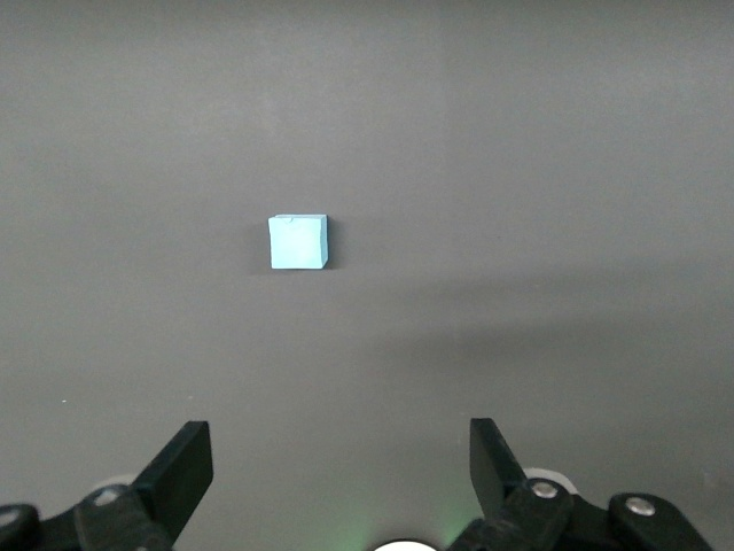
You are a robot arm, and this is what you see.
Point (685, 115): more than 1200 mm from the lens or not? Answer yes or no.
No.
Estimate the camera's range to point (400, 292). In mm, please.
590
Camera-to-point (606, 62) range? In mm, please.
520
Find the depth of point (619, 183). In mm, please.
551
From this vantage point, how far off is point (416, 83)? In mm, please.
529
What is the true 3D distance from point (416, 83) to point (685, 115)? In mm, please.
326
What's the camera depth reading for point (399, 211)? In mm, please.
566
